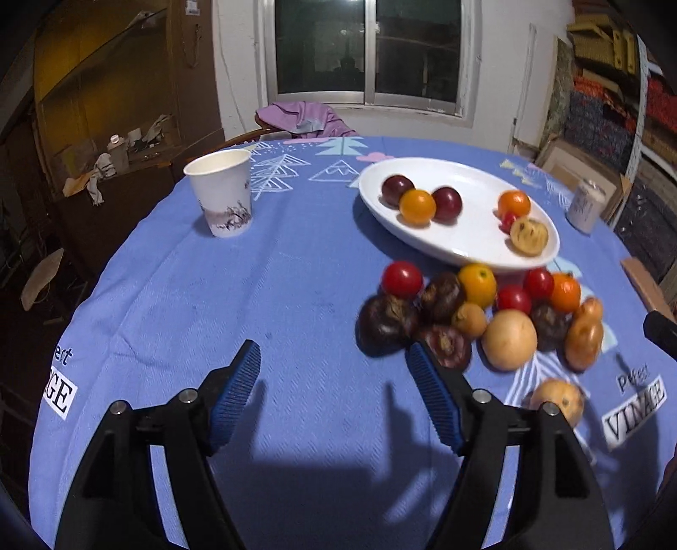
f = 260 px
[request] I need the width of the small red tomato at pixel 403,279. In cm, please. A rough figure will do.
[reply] 3 centimeters
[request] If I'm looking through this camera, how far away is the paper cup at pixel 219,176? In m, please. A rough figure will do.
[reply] 0.21 meters
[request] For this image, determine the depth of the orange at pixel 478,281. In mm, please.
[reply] 171 millimeters
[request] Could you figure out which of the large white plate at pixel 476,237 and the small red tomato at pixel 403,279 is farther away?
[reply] the large white plate
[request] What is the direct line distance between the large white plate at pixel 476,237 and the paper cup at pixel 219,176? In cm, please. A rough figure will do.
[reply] 27 centimeters
